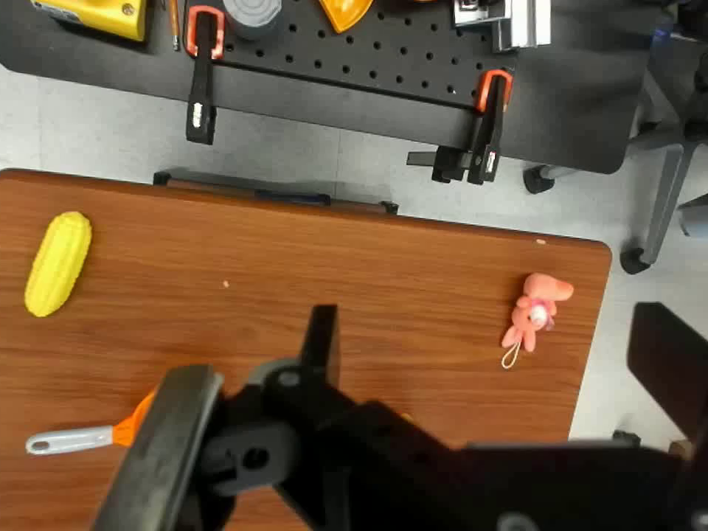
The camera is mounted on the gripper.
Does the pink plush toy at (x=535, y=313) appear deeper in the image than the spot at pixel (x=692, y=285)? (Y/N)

N

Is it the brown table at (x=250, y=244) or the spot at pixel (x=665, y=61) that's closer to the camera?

the brown table at (x=250, y=244)

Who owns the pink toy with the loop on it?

I can't tell from the photo who owns the pink toy.

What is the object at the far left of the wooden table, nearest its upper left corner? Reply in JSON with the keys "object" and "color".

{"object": "toy corn cob", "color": "yellow"}

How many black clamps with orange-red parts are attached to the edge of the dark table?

There are two black clamps with orange-red parts on the edge of the dark table.

